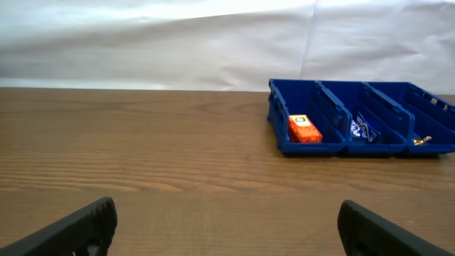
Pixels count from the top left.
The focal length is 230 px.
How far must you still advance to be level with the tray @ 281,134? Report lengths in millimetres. approximately 271 mm
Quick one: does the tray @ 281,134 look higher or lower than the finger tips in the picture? higher
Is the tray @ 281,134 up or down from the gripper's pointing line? down
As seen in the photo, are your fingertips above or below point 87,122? below
